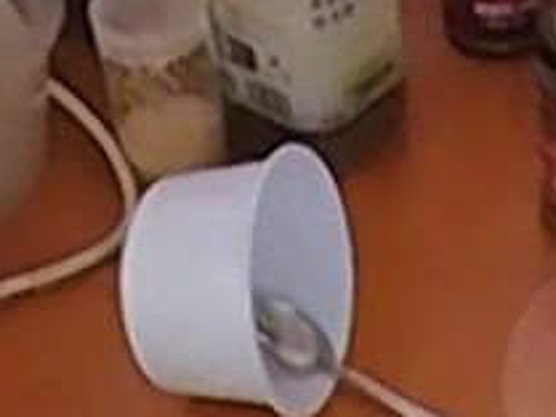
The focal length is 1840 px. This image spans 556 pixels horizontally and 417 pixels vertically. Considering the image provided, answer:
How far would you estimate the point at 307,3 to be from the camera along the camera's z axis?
798mm

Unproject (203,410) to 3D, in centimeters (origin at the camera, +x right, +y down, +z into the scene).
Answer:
(-3.2, 8.6, 78.8)

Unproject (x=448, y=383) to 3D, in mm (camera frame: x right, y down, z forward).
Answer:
(91, 93, 974)

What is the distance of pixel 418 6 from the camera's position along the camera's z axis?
943 millimetres

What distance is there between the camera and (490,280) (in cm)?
95.7

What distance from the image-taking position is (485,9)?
35.27 inches

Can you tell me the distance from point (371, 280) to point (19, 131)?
0.23m

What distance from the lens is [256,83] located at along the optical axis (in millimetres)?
846

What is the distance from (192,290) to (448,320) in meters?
0.28

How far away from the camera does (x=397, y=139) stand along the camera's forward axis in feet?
3.15

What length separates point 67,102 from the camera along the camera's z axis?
87.6cm

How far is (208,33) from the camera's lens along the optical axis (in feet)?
2.78

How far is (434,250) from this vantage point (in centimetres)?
97.0

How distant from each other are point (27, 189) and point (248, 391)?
19.5 cm

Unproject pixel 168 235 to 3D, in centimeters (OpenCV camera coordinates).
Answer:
(-4.3, 1.1, 73.0)
